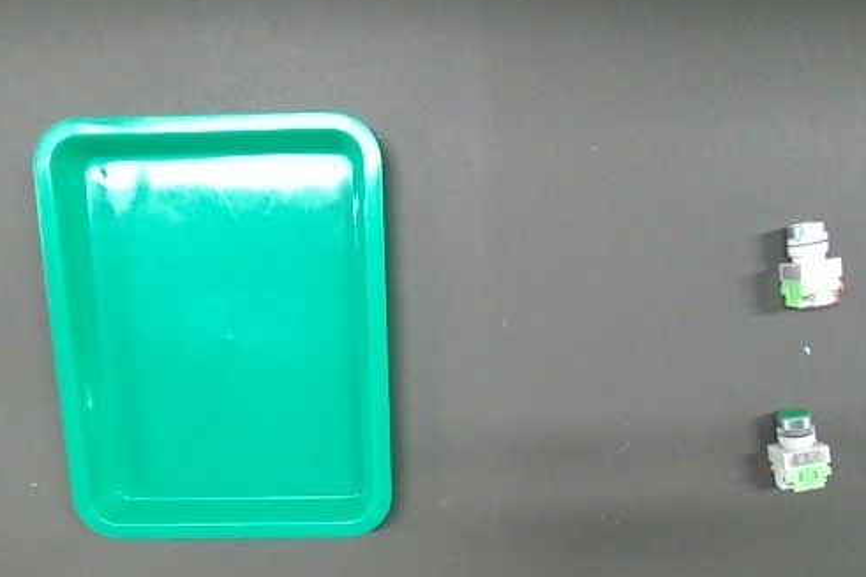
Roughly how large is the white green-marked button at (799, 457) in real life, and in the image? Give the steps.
Real span ≈ 6.4 cm
Edge pixels: (796, 412), (802, 491)
Span in pixels = √((802 − 796)² + (491 − 412)²) = 79 px
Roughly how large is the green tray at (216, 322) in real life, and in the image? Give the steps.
Real span ≈ 33.2 cm
Edge pixels: (208, 115), (219, 537)
Span in pixels = √((219 − 208)² + (537 − 115)²) = 422 px
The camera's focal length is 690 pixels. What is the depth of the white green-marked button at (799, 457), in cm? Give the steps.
Depth = focal length × real span ÷ span in pixels = 690 × 6.4 ÷ 79 = 55.9 cm
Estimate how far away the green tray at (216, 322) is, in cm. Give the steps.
Depth = focal length × real span ÷ span in pixels = 690 × 33.2 ÷ 422 = 54.3 cm
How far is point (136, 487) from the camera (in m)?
0.58
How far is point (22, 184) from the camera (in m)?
0.54
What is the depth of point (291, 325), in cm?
55.8
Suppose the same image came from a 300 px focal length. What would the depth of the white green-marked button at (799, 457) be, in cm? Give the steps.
Depth = focal length × real span ÷ span in pixels = 300 × 6.4 ÷ 79 = 24.3 cm
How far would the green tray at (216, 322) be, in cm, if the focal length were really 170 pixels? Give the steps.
Depth = focal length × real span ÷ span in pixels = 170 × 33.2 ÷ 422 = 13.4 cm
